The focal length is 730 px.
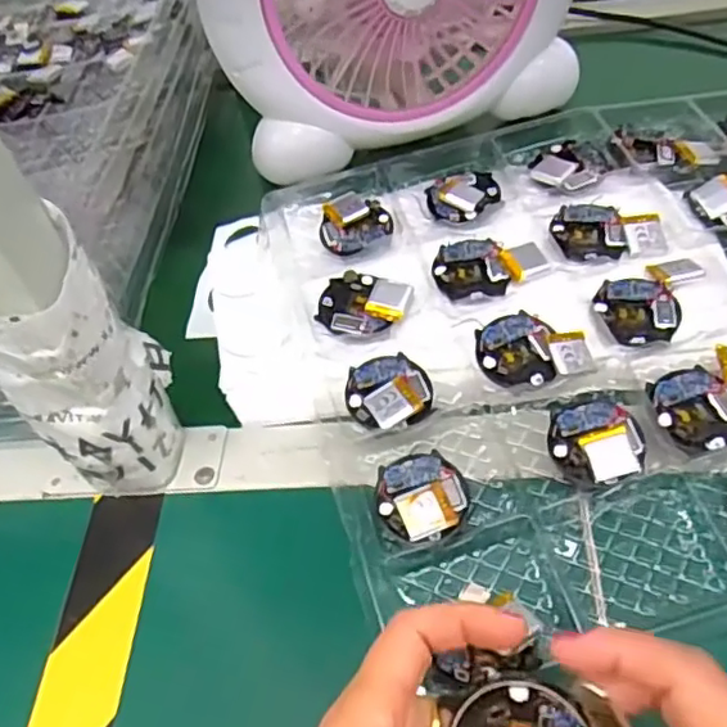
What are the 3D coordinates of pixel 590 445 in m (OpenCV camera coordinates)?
(0.104, 0.038, 0.336)

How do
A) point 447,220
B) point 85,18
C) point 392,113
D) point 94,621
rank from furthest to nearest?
point 85,18 > point 392,113 > point 447,220 > point 94,621

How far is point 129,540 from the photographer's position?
399 mm

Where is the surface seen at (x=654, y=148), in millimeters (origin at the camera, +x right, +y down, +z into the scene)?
(180, -133, 450)

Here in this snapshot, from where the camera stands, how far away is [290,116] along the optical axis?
1.663ft

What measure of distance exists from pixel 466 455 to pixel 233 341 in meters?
0.145

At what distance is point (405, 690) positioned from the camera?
22.6 cm

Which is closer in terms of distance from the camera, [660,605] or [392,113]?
[660,605]

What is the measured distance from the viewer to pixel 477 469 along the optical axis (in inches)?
13.49

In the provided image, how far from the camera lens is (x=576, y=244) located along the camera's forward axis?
0.405m

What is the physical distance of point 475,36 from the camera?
569 mm

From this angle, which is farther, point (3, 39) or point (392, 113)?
point (3, 39)

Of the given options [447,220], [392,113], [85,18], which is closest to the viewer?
[447,220]

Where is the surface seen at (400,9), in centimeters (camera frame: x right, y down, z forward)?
(2.3, -22.1, 45.5)

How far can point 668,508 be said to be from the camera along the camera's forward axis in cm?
32.4

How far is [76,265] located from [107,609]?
0.540ft

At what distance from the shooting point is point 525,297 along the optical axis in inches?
15.30

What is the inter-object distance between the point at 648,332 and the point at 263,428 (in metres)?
0.206

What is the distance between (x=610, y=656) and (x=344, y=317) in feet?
0.738

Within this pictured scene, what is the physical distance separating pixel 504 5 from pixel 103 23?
12.64 inches

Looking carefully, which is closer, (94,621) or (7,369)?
(7,369)

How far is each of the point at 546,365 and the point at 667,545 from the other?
0.331 feet

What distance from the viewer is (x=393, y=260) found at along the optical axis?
0.410 meters
